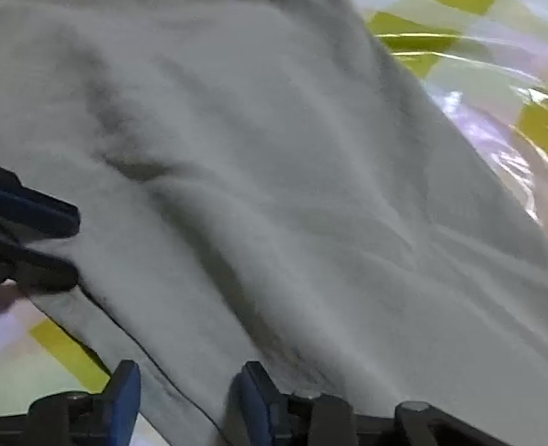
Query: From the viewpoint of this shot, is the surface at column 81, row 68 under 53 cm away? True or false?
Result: True
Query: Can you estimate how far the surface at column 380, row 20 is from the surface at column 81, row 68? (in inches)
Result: ~6.9 in
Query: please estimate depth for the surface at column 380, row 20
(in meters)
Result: ~0.278 m
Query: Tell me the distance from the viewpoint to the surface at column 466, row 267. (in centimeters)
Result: ~18.8 cm
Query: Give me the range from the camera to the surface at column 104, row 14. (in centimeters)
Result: ~28.0 cm
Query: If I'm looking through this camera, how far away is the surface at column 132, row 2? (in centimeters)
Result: ~27.9 cm
